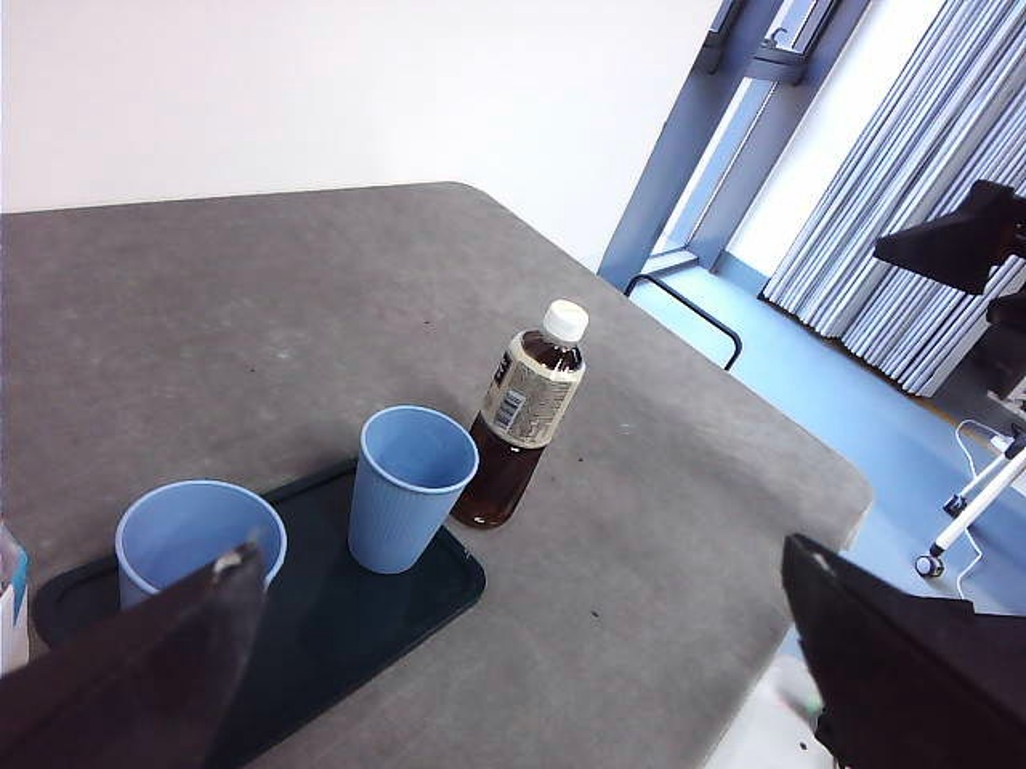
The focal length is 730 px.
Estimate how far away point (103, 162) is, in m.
0.749
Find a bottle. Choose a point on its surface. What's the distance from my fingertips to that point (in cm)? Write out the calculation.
Where the fingertips would meet: pixel (530, 560), depth ~ 12.3 cm
Bottle: pixel (539, 372), depth ~ 53.3 cm
Forward = object depth - fingertip depth = 53.3 - 12.3 = 41.0 cm
Right of the fingertips ~ 1.0 cm
Down from the fingertips ~ -3.9 cm
Straight-line distance = sqrt(forward**2 + right**2 + down**2) = sqrt(41.0**2 + 1.0**2 + (-3.9)**2) = 41.2 cm
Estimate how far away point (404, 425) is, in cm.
54.6
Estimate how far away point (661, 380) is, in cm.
95.9
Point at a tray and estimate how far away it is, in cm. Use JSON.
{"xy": [340, 620], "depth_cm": 51.0}
